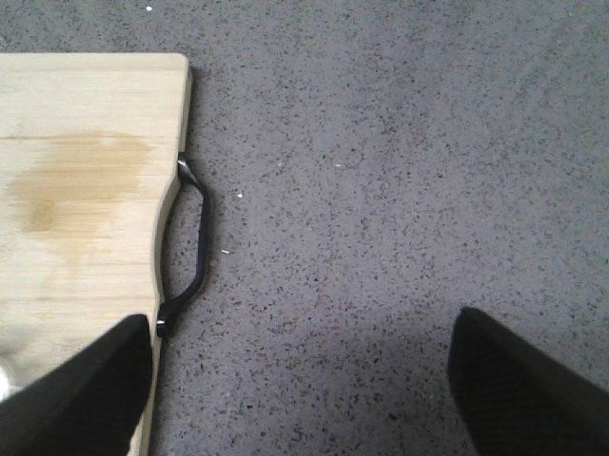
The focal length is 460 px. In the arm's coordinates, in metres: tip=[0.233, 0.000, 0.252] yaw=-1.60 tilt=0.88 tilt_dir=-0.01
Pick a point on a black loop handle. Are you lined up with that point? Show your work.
Black loop handle: pixel (172, 306)
Spot straight below the gripper: (317, 414)
Error right in the image ~ -0.075 m
Error up in the image ~ 0.054 m
Image right, in the arm's axes = (cos(yaw), sin(yaw)) = (cos(-1.60), sin(-1.60)) = (-0.029, -1.000)
Image up, in the arm's axes = (-sin(yaw), cos(yaw)) = (1.000, -0.029)
Move = error right * image right + error up * image up = -0.075 * (-0.029, -1.000) + 0.054 * (1.000, -0.029) = (0.056, 0.073) m
New position = tip + move = (0.233, 0.000) + (0.056, 0.073) = (0.289, 0.073) m
Length of the move = sqrt(0.056**2 + 0.073**2) = 0.092 m
Lined up (within 0.02 m)? 0.092 >= 0.02, so no
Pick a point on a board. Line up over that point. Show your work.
Board: pixel (93, 123)
Spot straight below the gripper: (317, 414)
Error right in the image ~ -0.134 m
Error up in the image ~ 0.172 m
Image right, in the arm's axes = (cos(yaw), sin(yaw)) = (cos(-1.60), sin(-1.60)) = (-0.029, -1.000)
Image up, in the arm's axes = (-sin(yaw), cos(yaw)) = (1.000, -0.029)
Move = error right * image right + error up * image up = -0.134 * (-0.029, -1.000) + 0.172 * (1.000, -0.029) = (0.176, 0.129) m
New position = tip + move = (0.233, 0.000) + (0.176, 0.129) = (0.409, 0.129) m
Length of the move = sqrt(0.176**2 + 0.129**2) = 0.218 m
Lined up before the move (within 0.02 m)? 0.218 >= 0.02, so no
